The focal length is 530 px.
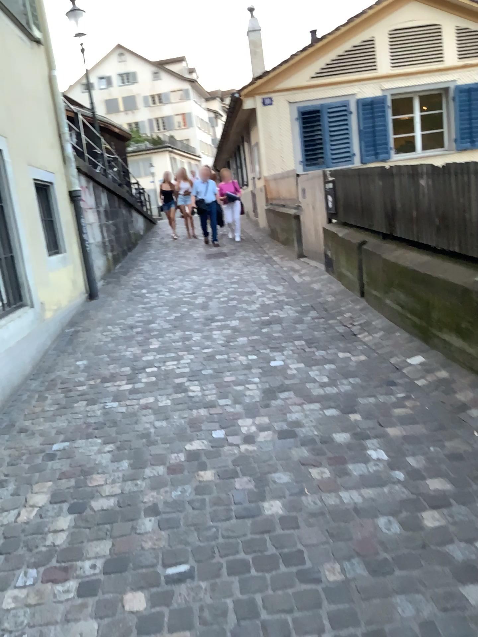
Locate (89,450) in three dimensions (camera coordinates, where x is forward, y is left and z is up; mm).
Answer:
(2850, 795, -745)

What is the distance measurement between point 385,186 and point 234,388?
2201 millimetres

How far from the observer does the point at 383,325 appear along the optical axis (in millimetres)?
4391

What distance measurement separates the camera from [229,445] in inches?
109

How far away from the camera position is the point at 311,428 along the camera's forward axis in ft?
9.48

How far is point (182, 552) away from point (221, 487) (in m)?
0.43

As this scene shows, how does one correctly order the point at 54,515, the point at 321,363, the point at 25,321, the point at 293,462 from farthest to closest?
the point at 25,321 > the point at 321,363 > the point at 293,462 > the point at 54,515

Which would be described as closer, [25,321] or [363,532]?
[363,532]

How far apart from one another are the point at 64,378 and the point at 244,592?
8.78 feet

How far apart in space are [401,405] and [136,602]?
72.9 inches

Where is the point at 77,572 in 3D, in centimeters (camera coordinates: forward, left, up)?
(194, 59, -95)

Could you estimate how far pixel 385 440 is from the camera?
8.81 ft

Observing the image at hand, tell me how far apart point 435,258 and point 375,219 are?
120cm

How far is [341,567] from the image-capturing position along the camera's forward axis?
186 centimetres

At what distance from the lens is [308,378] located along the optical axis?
359cm

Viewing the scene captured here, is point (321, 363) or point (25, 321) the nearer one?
point (321, 363)

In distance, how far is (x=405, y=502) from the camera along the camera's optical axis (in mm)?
2178

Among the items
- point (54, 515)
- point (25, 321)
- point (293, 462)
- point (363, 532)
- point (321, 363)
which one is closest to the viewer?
point (363, 532)

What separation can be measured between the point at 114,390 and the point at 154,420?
65cm

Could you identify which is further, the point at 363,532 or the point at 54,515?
the point at 54,515

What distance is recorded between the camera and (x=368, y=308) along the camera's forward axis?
194 inches

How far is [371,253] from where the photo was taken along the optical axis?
15.4 ft

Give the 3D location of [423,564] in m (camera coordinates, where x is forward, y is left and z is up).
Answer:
(1.84, -0.64, -0.88)
